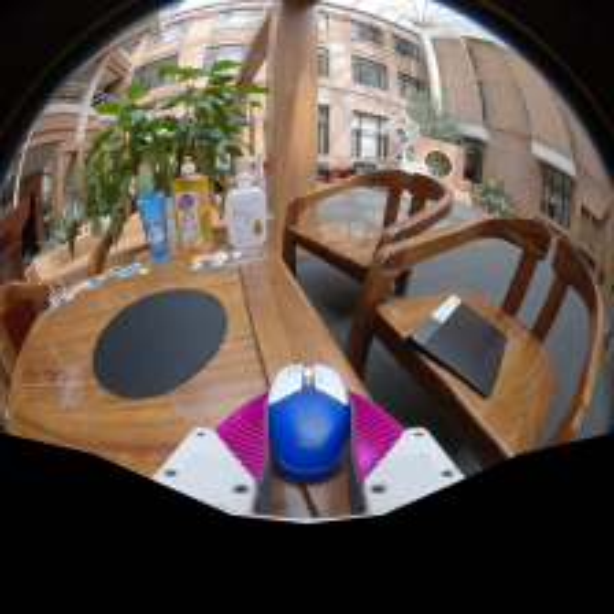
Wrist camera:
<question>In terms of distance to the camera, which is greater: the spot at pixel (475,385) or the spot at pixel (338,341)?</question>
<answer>The spot at pixel (338,341) lies farther out.</answer>
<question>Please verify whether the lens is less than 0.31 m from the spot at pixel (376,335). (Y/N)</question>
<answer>N.</answer>
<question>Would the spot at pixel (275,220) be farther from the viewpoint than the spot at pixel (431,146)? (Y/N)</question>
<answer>N.</answer>
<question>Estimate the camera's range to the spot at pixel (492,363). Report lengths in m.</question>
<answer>The camera is 0.426 m from the spot at pixel (492,363).</answer>
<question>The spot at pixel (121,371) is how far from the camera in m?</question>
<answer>It's roughly 0.210 m from the lens.</answer>
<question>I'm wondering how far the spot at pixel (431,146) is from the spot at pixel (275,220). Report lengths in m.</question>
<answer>6.676 m</answer>
